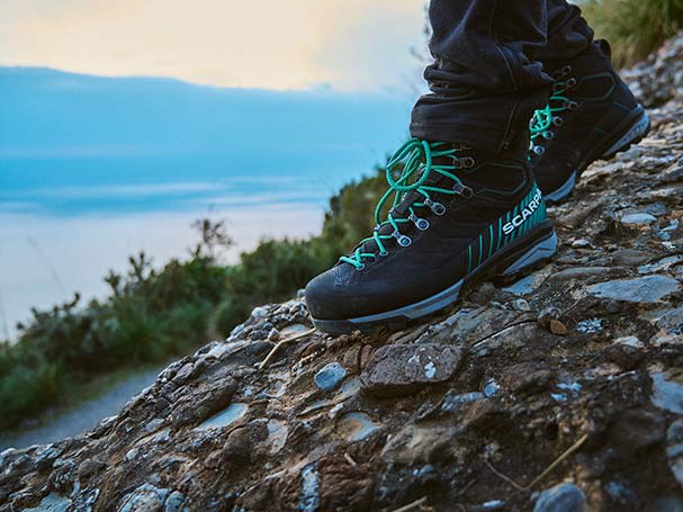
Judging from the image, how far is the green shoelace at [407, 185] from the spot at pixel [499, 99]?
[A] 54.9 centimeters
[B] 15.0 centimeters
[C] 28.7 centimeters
[B] 15.0 centimeters
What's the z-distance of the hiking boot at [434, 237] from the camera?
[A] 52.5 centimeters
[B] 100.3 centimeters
[B] 100.3 centimeters
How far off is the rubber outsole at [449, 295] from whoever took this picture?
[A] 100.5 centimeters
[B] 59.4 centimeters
[A] 100.5 centimeters
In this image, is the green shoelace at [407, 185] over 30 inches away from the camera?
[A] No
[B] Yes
[B] Yes
